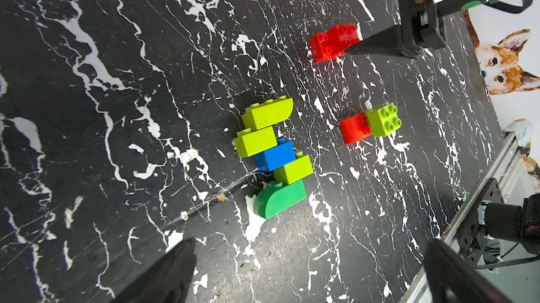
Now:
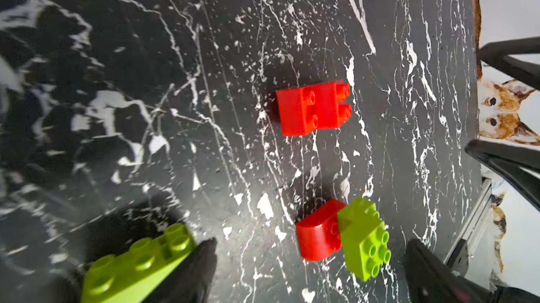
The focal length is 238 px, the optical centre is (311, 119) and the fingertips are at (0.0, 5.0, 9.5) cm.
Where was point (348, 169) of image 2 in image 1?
[368, 94]
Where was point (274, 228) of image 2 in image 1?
[325, 120]
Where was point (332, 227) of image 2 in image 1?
[361, 117]
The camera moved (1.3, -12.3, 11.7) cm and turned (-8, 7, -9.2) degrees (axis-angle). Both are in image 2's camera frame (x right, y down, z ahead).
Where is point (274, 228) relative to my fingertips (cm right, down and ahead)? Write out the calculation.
Same point in image 1: (325, 120)
Lens distortion: small
With the camera's turn undone = (325, 120) rotated by (8, -7, 9.2) degrees = (298, 87)
Shift in y = 87 - 228 = -141 px
Pixels from centre = 87 - 119 = -32 px
Depth = (focal length * move down - pixels from centre * move ahead) / shift = (238 * (-12.3) - (-32) * 11.7) / (-141) = (-2927.4 - (-374.4)) / (-141) = -2553 / (-141) = 18.1 cm
Right of the camera ~ -2.9 cm
Down from the camera ~ 7.8 cm
From the fingertips = (right, down, depth) - fingertips = (-2.9, 7.8, 18.1) - (0.0, 5.0, 9.5) = (-2.9, 2.8, 8.6) cm
Is that point where the fingertips would close? no
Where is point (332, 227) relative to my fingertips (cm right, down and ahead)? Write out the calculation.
Same point in image 1: (361, 117)
Lens distortion: small
With the camera's turn undone = (361, 117) rotated by (8, -7, 9.2) degrees = (334, 90)
Shift in y = 90 - 227 = -137 px
Pixels from centre = 90 - 119 = -29 px
Depth = (focal length * move down - pixels from centre * move ahead) / shift = (238 * (-12.3) - (-29) * 11.7) / (-137) = (-2927.4 - (-339.3)) / (-137) = -2588.1 / (-137) = 18.9 cm
Right of the camera ~ 1.6 cm
Down from the camera ~ 8.1 cm
From the fingertips = (right, down, depth) - fingertips = (1.6, 8.1, 18.9) - (0.0, 5.0, 9.5) = (1.6, 3.1, 9.4) cm
Is that point where the fingertips would close? no
